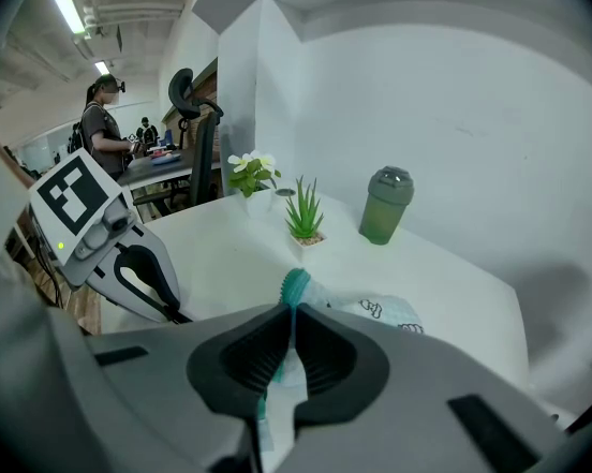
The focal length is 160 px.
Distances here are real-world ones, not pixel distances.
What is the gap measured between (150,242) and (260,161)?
235mm

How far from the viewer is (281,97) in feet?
1.615

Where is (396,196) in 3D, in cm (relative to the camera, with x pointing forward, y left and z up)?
(25.4, -17.8, 6.9)

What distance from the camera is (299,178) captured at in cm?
71.2

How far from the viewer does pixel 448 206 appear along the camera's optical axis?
1.132 feet

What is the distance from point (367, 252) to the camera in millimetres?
310

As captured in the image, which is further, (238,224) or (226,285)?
(238,224)

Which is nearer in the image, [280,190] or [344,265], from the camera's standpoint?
[344,265]

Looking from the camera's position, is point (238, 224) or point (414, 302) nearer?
point (414, 302)

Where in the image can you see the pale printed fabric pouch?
[384,313]

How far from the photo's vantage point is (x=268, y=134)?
553 millimetres

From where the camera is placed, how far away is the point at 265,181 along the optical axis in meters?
0.331

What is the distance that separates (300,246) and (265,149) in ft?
1.665

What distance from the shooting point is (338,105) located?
0.444 m

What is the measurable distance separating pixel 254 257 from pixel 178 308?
14.2 cm

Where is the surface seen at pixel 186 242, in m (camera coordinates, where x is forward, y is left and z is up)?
(0.292, 0.222, -0.016)

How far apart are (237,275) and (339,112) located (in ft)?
1.902

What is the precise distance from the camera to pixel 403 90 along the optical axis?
0.291 meters
